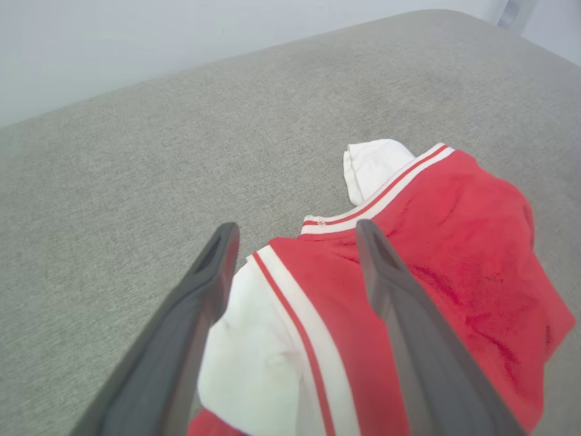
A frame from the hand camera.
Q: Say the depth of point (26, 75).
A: 43.3cm.
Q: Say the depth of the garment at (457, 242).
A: 18.3cm.
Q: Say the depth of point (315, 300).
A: 17.1cm.
